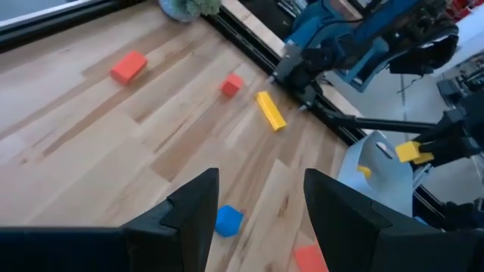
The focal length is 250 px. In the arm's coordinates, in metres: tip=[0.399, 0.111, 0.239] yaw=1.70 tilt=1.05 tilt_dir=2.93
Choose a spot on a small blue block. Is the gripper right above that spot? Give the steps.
Small blue block: pixel (229, 215)
Spot straight below the gripper: (146, 260)
Offset right in the image ≈ 0.094 m
Offset up in the image ≈ 0.060 m
Image right, in the arm's axes = (cos(yaw), sin(yaw)) = (cos(1.70), sin(1.70)) = (-0.129, 0.992)
Image up, in the arm's axes = (-sin(yaw), cos(yaw)) = (-0.992, -0.129)
Move = offset right × image right + offset up × image up = 0.094 × (-0.129, 0.992) + 0.060 × (-0.992, -0.129) = (-0.072, 0.086) m
Target = tip + move = (0.399, 0.111) + (-0.072, 0.086) = (0.327, 0.197) m
Distance to move = √((-0.072)² + 0.086²) = 0.112 m
Lined up (within 0.02 m)? 0.112 ≥ 0.02, so no
